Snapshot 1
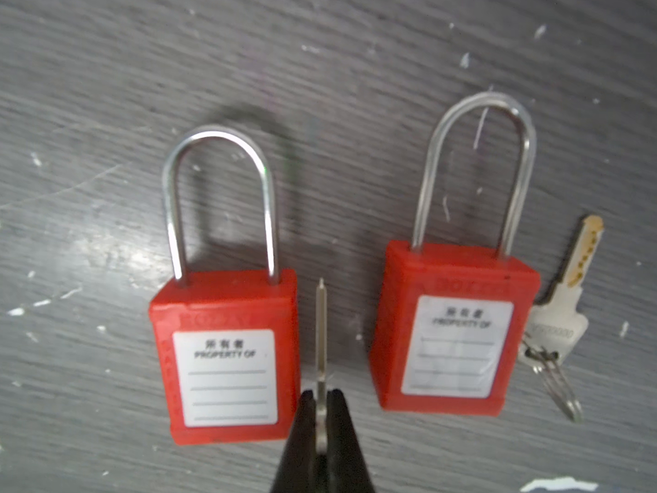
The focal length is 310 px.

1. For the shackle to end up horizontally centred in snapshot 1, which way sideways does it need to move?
right
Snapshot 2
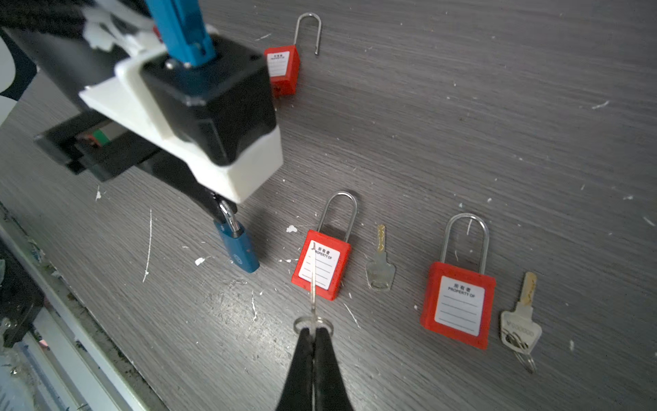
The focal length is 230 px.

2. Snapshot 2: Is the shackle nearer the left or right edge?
right
